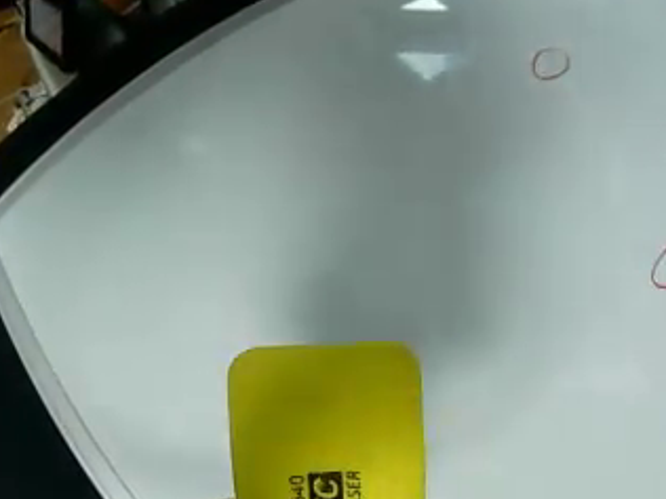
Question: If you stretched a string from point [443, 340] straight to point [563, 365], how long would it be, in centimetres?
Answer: That's roughly 7.0 cm.

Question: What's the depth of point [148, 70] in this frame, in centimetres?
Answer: Depth: 26.7 cm.

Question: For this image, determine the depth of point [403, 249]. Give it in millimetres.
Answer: It's 229 mm away.

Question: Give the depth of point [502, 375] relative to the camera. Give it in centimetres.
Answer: 21.0 cm from the camera.

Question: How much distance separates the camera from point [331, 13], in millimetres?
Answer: Roughly 274 mm.

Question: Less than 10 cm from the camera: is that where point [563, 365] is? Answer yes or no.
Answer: No.

